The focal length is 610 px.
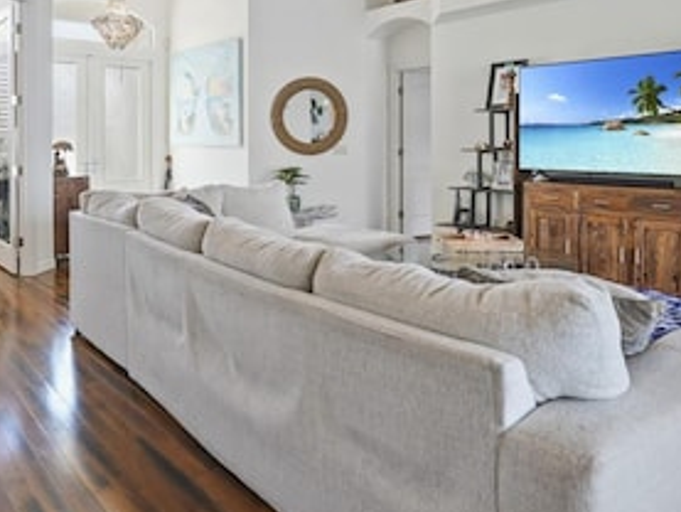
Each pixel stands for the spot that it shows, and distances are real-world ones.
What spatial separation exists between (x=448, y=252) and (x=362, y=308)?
2275mm

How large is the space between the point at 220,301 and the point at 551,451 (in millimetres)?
1260

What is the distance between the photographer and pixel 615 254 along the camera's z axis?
444 cm

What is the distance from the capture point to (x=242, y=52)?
6.99 m

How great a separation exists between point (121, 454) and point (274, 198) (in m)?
2.04

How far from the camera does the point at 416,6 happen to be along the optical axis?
5957mm

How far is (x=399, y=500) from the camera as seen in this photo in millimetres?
1560

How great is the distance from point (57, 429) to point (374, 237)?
2.23 metres

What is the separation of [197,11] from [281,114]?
211cm

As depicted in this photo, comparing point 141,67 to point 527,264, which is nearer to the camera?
point 527,264

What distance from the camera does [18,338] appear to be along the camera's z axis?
3.67 metres

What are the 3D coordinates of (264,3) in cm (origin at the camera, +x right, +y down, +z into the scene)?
(-91, -300, 681)

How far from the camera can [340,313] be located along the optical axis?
1.67m

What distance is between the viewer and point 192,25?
776 cm

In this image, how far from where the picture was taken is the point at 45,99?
4.93 metres

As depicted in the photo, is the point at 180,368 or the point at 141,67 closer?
the point at 180,368

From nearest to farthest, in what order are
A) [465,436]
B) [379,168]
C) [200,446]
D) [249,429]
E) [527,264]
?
1. [465,436]
2. [249,429]
3. [200,446]
4. [527,264]
5. [379,168]

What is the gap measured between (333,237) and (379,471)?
8.28ft

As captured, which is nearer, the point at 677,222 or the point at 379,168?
the point at 677,222

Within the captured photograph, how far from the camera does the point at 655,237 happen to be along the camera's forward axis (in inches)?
168

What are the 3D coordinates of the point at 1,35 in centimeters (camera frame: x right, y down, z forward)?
(-325, -210, 538)

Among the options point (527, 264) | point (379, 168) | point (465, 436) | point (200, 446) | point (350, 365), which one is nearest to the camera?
point (465, 436)

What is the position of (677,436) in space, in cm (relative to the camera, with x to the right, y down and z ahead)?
(68, 35, 140)
